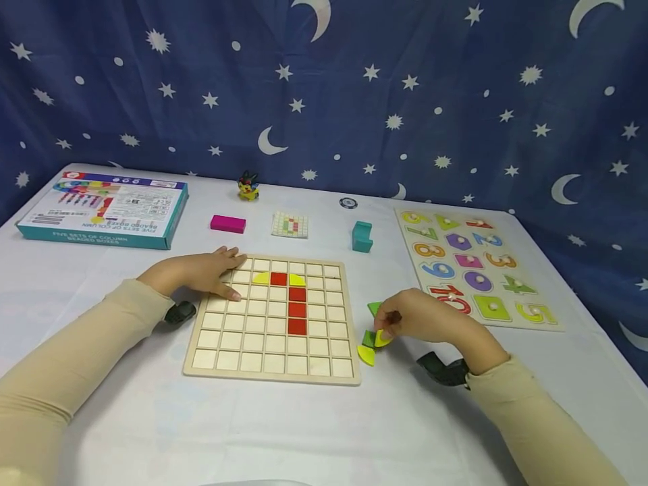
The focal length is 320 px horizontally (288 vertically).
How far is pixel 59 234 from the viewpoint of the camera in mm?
457

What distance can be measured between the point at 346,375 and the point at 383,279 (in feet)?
0.659

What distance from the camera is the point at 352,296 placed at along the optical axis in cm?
51.8

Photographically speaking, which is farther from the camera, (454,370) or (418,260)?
(418,260)

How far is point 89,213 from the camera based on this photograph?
48.5cm

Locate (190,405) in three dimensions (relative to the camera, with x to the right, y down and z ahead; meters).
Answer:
(-0.150, 0.204, 0.349)

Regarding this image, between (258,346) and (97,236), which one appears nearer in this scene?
(258,346)

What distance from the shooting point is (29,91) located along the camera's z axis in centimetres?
48.9

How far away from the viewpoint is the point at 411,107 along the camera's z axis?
615 mm

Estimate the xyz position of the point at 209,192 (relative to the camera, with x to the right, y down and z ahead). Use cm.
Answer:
(-23.7, -11.6, 64.6)

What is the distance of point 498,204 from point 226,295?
0.679 m

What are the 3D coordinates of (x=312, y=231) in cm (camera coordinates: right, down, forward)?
(-2.3, -2.4, 61.9)

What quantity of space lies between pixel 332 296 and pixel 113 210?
1.294ft

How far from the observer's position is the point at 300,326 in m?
0.455

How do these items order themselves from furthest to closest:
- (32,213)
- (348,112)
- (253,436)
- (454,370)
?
(348,112) → (32,213) → (454,370) → (253,436)

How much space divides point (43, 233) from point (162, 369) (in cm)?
31.7

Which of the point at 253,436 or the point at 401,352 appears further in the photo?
the point at 401,352

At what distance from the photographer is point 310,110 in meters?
0.584

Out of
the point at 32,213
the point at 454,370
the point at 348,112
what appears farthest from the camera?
the point at 348,112

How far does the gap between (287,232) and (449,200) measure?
1.361 feet

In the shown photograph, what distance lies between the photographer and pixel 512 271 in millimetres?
649

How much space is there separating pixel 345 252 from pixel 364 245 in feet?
0.131

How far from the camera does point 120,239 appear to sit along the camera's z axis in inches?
18.84
